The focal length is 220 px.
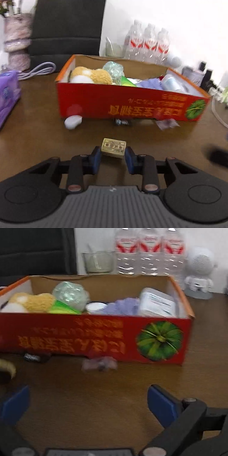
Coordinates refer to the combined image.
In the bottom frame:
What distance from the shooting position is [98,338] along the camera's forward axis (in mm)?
288

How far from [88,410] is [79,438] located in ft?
0.125

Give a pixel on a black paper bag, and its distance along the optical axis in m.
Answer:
(29,229), 0.483 m

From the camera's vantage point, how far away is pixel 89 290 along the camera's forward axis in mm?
487

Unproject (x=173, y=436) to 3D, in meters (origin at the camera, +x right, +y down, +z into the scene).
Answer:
(0.020, 0.031, 0.068)

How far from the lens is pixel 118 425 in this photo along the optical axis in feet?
0.694

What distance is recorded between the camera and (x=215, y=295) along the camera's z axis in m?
0.577

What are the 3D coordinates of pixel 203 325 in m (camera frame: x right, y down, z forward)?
(0.176, -0.031, 0.412)

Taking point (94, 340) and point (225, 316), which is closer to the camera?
point (94, 340)

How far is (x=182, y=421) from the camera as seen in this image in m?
0.078

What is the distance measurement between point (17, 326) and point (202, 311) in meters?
0.382

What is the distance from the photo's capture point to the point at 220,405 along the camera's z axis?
23.0 centimetres

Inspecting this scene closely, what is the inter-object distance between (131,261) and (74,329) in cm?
34.5

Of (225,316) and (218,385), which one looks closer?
(218,385)

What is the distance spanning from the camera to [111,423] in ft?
0.699

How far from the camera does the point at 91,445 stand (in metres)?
0.189

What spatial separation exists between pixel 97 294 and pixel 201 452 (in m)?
0.457

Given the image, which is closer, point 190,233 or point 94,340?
point 94,340
